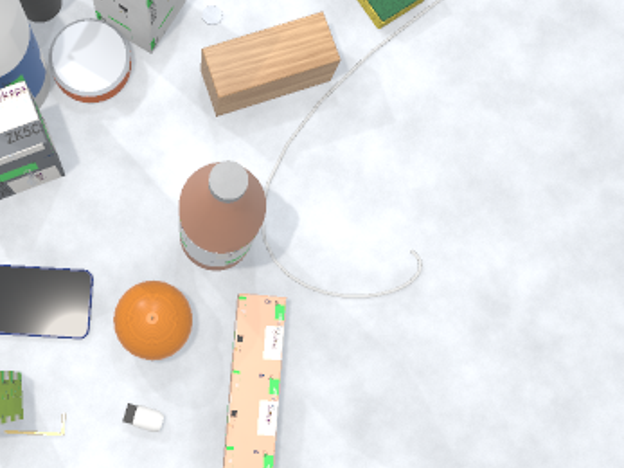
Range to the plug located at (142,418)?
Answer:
I'd estimate 103.8 cm.
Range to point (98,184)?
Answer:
I'd estimate 108.0 cm.
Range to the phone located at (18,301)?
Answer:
I'd estimate 104.6 cm.
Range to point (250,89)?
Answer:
I'd estimate 104.0 cm.
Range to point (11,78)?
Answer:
I'd estimate 94.8 cm.
